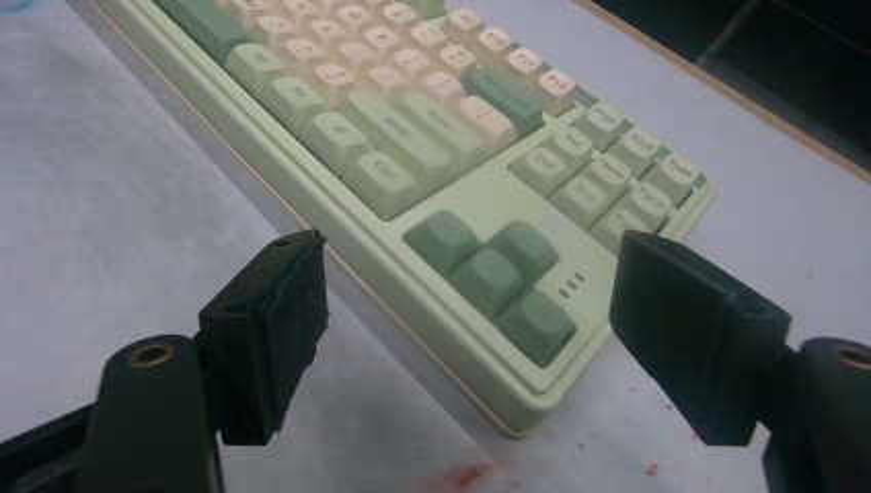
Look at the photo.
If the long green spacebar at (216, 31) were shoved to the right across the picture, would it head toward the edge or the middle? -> the middle
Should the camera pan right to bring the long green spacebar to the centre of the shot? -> no
